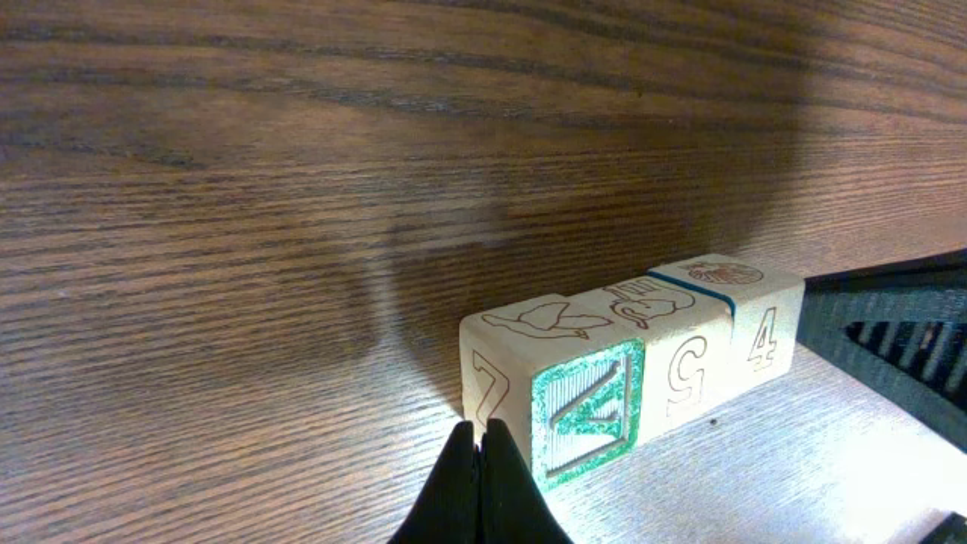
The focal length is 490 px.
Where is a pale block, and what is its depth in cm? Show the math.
Location: (680, 319)
Edge pixels: (637, 278), (702, 413)
Span in pixels = √((702 - 637)² + (413 - 278)²) = 150 px
Physical span ≈ 3.8 cm
Depth = focal length · physical span / span in pixels = 490 · 3.8 / 150 = 12.4 cm
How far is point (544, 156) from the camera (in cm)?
11.9
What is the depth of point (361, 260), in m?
0.10
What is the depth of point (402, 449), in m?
0.12
